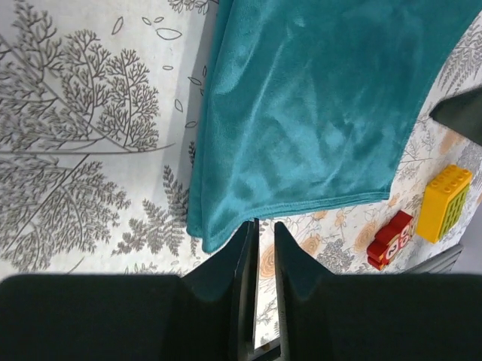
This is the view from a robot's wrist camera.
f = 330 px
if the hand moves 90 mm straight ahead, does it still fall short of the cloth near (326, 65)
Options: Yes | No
Yes
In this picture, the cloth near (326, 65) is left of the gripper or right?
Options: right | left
right
